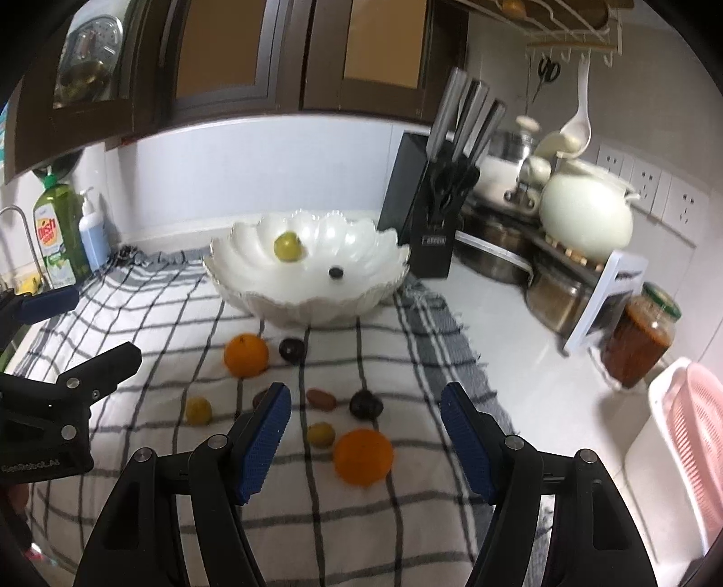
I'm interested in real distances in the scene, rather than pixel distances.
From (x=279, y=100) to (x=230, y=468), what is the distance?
1.998 ft

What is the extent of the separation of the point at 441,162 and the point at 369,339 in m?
0.249

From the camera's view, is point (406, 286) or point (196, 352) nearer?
point (196, 352)

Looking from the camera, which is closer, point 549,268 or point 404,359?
point 404,359

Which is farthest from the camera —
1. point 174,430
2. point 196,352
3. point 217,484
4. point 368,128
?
point 368,128

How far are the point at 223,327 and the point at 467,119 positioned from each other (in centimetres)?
40.7

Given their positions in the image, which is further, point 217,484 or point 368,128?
point 368,128

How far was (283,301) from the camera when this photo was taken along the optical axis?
1.181ft

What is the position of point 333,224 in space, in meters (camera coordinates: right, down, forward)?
(-0.058, -0.152, 0.474)

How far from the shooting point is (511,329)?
371 mm

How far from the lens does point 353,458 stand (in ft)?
0.586

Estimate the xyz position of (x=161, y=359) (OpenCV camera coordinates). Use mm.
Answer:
(-237, 57, 255)

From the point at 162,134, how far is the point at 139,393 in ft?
1.477

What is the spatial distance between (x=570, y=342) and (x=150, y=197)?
0.760 m

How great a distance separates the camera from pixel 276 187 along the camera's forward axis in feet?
1.559

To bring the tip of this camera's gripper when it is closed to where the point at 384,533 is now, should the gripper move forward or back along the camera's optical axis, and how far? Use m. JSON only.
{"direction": "forward", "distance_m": 0.024}

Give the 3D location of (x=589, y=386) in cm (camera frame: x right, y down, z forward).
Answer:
(30.8, 10.5, 28.2)

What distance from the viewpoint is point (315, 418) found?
0.233 meters

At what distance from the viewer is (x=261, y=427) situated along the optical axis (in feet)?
0.269

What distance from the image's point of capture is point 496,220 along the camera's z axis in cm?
42.4

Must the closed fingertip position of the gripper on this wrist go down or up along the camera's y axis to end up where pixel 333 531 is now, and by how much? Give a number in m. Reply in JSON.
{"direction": "down", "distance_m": 0.121}

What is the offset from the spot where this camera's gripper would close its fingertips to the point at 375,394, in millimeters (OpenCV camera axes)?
(8, 45, 133)

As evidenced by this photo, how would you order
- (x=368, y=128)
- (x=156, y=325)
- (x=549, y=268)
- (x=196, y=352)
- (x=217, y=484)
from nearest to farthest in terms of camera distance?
(x=217, y=484), (x=196, y=352), (x=156, y=325), (x=549, y=268), (x=368, y=128)

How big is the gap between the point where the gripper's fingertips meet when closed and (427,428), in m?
0.138

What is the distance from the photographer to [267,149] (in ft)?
1.394

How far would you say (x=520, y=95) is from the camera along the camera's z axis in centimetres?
41.6

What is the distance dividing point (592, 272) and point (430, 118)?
1.577ft
